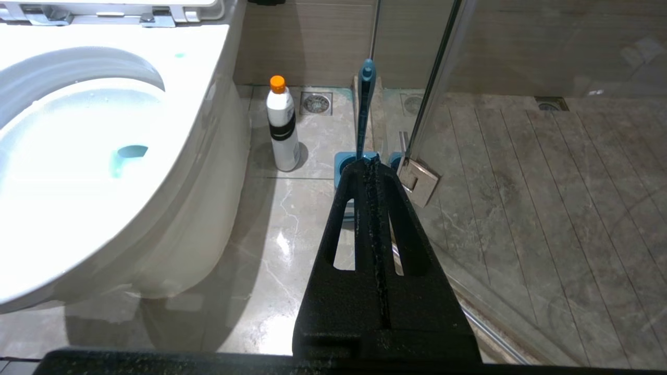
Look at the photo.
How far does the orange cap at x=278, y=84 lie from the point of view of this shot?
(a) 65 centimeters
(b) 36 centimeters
a

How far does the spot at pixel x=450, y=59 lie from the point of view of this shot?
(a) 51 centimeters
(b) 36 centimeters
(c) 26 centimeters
b

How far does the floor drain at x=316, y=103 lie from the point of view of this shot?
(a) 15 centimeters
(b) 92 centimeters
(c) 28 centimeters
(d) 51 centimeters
b

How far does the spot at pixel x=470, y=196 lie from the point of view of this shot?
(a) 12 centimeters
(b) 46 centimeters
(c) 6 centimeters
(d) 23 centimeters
b

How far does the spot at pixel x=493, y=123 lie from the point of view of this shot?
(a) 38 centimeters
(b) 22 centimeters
a

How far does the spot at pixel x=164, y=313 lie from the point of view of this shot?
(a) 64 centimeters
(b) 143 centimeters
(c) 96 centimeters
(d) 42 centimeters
a

